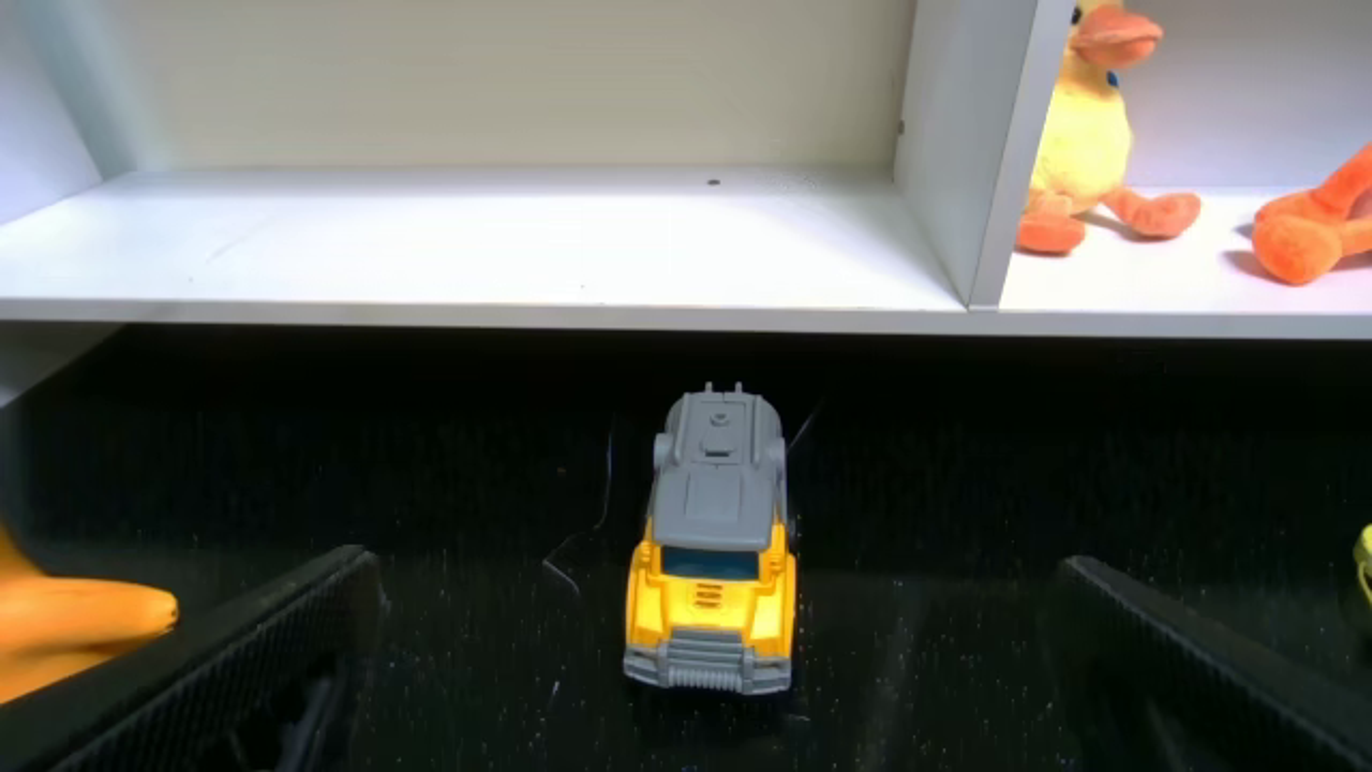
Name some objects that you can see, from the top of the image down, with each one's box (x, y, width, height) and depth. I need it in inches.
- yellow duck plush toy: [1016, 0, 184, 255]; 12.6 in
- orange toy: [1252, 144, 120, 141]; 11.2 in
- white shelf: [0, 167, 965, 165]; 13.7 in
- white shelf: [1001, 189, 371, 150]; 11.7 in
- yellow toy truck: [624, 384, 173, 311]; 9.1 in
- orange toy: [0, 528, 178, 175]; 7.7 in

